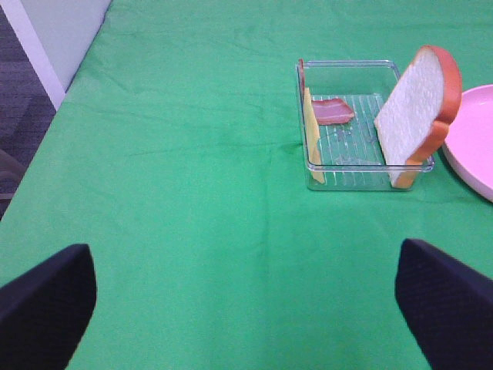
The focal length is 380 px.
[request] Looking at this image, is the gripper to the left of the bacon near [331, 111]? (Y/N)
[reply] Y
[request] If the crust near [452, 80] moves right, does it get farther from the gripper? (Y/N)
[reply] Y
[request] For the bacon to end up at the plate near [467, 146], does it shift right or left?
[reply] right
[request] Vertically in the image, from the crust to the plate near [467, 146]: up or down?
[reply] down
[request] Would advancing the gripper 100 millimeters along its pointing direction carry the fingertips beyond the point level with the crust? (Y/N)
[reply] N
